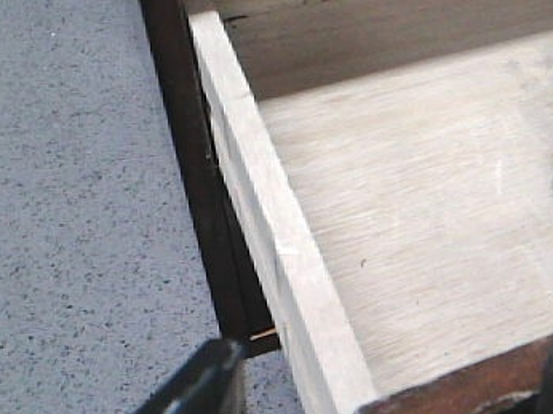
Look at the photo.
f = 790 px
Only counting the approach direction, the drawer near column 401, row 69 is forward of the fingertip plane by 22 cm.
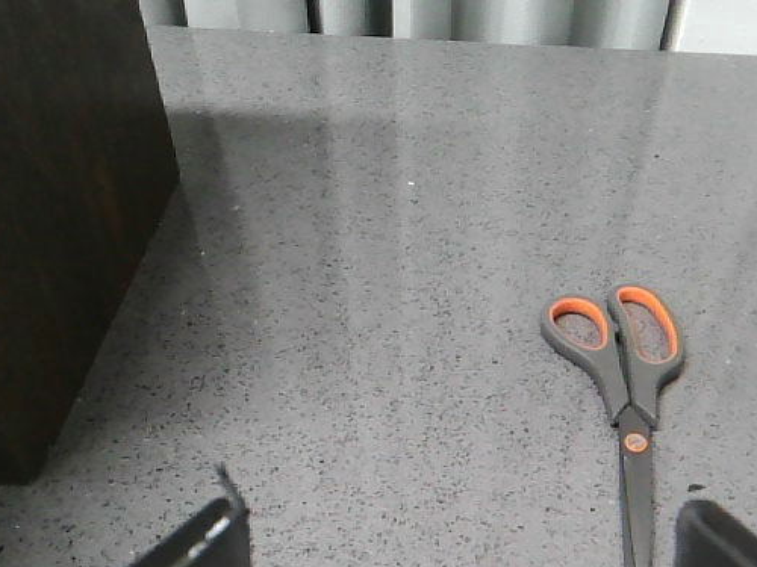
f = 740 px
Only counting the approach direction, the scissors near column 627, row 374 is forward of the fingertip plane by 26 cm.
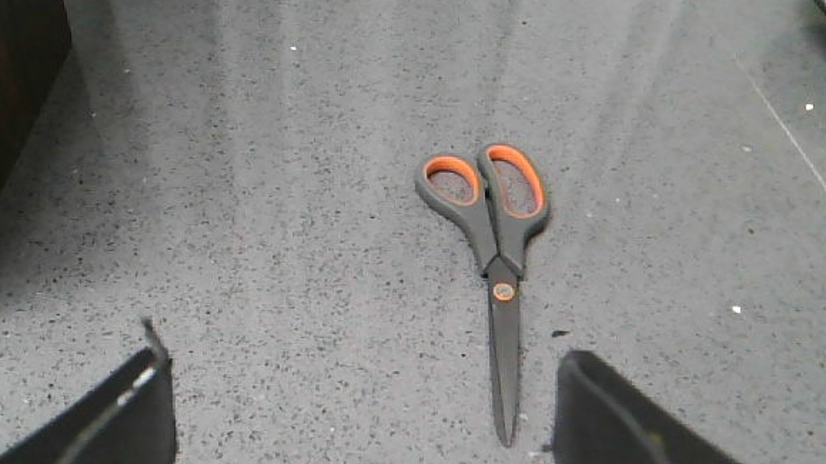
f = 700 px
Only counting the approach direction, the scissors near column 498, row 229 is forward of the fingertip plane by 25 cm.
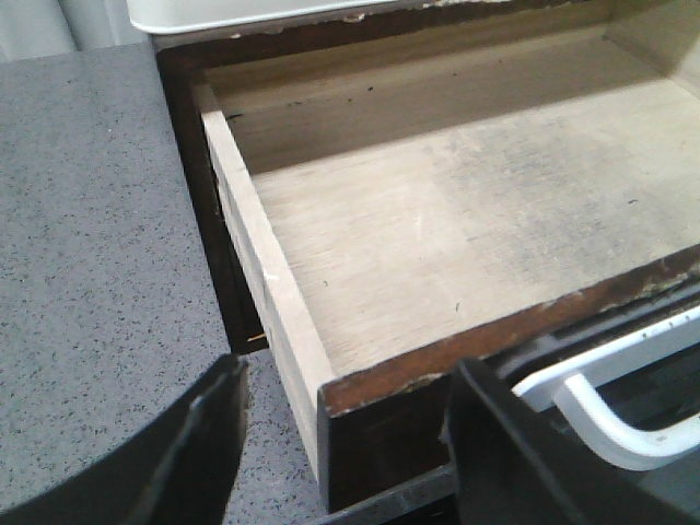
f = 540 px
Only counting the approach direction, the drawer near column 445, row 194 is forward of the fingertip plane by 19 cm.
